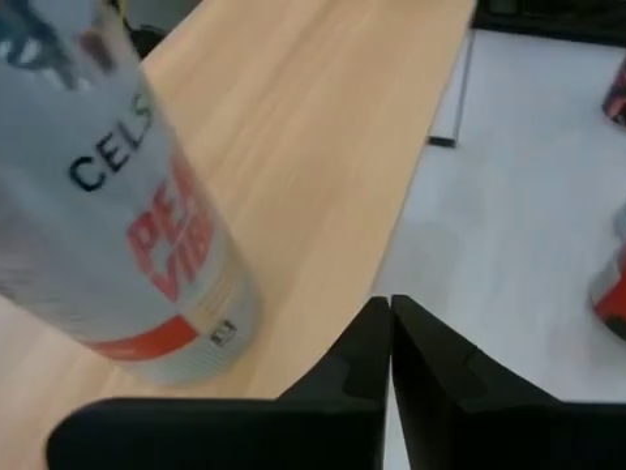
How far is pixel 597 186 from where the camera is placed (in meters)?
0.35

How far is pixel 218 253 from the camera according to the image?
133 mm

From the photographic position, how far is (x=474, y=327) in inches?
11.82

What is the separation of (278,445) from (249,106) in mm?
227

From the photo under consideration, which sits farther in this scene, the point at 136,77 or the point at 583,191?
the point at 583,191

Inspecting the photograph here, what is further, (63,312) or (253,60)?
(253,60)

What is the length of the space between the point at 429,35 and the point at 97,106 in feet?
0.76

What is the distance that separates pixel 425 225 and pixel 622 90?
22.7 cm

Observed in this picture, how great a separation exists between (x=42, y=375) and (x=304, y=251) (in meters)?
0.11

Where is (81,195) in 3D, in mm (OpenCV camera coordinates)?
(-46, -8, 88)

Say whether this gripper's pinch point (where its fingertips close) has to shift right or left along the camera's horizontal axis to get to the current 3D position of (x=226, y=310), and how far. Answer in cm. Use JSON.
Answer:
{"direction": "left", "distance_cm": 4.7}

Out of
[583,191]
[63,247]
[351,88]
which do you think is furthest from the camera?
[583,191]

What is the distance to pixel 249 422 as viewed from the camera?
0.04 metres

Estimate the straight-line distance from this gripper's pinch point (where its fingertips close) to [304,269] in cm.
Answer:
7.1

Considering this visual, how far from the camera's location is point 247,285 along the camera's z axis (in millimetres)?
156

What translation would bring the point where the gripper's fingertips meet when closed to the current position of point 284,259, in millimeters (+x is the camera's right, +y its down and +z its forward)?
(-30, -10, 71)

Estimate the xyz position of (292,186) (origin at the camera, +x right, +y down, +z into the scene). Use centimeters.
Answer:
(-0.9, -2.3, 20.3)

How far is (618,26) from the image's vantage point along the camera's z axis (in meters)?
0.45

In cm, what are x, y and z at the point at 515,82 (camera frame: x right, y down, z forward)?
(22.0, -16.5, 44.2)

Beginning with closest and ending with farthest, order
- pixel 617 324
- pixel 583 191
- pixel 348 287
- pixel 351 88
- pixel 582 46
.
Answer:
pixel 348 287
pixel 351 88
pixel 617 324
pixel 583 191
pixel 582 46

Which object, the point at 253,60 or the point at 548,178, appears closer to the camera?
the point at 253,60

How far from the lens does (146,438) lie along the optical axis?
0.04 m

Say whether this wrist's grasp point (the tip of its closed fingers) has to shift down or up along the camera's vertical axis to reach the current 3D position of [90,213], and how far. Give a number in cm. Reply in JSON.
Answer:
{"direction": "up", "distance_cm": 2.5}

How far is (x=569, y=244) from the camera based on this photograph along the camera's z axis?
32.6 cm

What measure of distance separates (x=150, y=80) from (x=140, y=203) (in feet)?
0.66

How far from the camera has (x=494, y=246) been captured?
33.6cm
